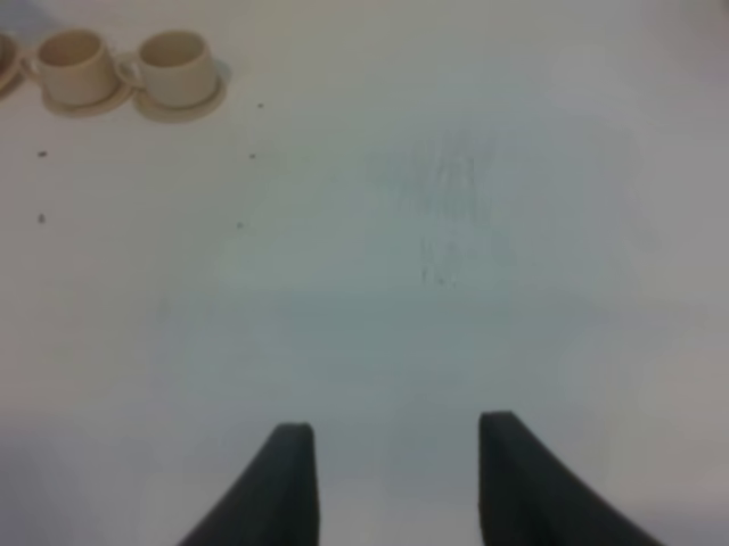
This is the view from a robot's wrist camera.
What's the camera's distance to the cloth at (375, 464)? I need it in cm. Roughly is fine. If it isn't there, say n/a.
n/a
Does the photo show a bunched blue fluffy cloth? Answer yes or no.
no
